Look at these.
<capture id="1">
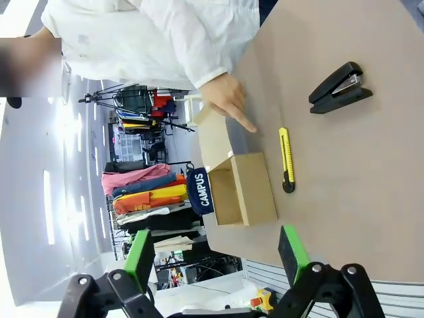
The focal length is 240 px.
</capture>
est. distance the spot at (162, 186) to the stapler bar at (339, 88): 199 cm.
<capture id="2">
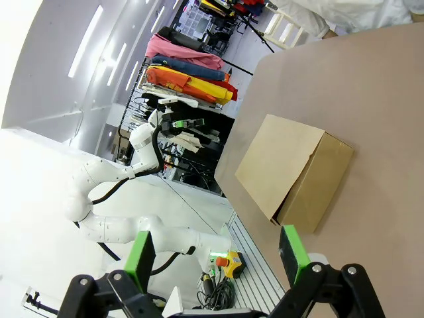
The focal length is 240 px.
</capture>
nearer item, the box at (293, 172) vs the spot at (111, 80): The box at (293, 172).
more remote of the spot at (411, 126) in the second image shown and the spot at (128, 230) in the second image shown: The spot at (128, 230) in the second image shown.
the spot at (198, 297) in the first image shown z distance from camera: 192 cm.
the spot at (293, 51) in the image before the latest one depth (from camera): 44 cm.
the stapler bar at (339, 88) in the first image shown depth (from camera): 33 cm.
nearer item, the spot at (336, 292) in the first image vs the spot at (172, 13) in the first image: The spot at (336, 292) in the first image.
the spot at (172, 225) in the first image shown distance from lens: 221 cm.
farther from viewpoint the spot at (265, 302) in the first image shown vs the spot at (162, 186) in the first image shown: The spot at (162, 186) in the first image shown.
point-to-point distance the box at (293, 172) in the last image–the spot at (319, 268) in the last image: 33 cm.
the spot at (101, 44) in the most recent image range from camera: 339 cm.
